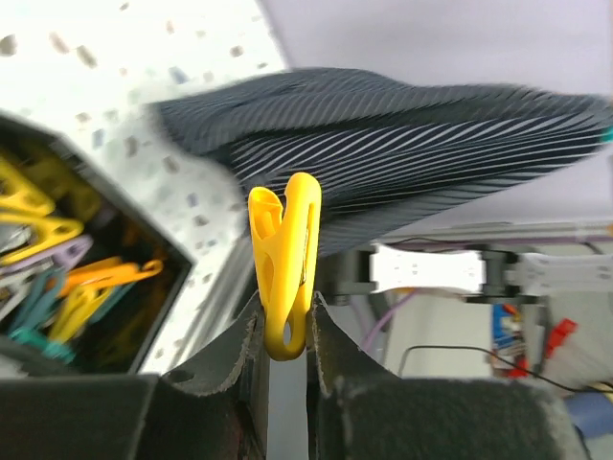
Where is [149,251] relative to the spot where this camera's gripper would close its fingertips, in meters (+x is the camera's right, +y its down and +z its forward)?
(-0.126, -0.009, 0.158)

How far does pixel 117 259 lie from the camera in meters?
0.308

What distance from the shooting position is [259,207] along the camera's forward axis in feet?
0.446

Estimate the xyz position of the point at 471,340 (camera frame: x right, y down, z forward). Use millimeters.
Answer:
(1038, 702, 2421)

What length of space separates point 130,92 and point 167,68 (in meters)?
0.061

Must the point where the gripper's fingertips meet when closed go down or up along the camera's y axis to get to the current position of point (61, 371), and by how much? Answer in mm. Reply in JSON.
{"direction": "down", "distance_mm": 74}

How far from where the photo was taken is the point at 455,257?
0.523m

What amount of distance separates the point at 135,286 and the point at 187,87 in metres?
0.237

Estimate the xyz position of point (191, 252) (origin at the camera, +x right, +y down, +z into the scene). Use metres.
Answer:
(-0.136, 0.022, 0.419)

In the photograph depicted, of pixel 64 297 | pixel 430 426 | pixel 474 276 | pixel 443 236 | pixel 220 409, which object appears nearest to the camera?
pixel 430 426

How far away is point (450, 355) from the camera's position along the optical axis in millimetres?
2377

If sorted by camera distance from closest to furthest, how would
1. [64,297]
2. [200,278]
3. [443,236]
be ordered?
[64,297], [200,278], [443,236]

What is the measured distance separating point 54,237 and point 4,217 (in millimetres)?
34

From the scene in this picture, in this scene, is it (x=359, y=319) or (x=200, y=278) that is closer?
(x=200, y=278)

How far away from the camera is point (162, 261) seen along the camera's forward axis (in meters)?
0.312

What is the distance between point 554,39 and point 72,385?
626 mm

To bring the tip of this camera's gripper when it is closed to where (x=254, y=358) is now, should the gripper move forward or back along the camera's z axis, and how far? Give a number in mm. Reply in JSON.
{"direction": "back", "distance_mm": 46}

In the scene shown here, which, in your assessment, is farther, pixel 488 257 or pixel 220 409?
pixel 488 257

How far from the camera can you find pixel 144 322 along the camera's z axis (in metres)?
0.288

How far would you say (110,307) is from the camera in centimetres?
30.7

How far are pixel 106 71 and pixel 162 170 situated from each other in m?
0.102

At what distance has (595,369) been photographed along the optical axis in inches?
85.54

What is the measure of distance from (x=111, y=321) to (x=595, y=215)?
0.764 m

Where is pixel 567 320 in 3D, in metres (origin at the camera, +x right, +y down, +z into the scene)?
(1.639, 0.562, 2.373)

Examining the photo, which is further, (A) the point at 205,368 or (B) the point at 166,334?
(B) the point at 166,334

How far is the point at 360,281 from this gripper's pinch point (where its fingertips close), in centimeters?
32.2

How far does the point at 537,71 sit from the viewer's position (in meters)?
0.520
